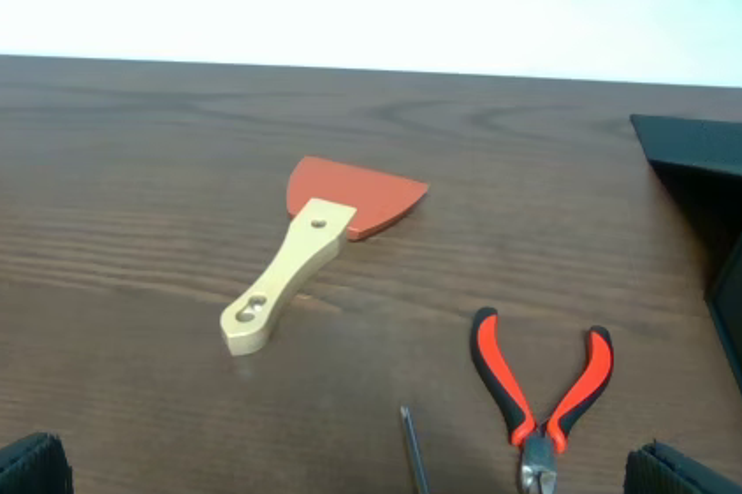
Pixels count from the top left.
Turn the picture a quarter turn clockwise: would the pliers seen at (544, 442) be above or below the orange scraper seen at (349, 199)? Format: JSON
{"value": "below"}
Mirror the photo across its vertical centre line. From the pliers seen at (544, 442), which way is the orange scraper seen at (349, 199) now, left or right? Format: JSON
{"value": "right"}
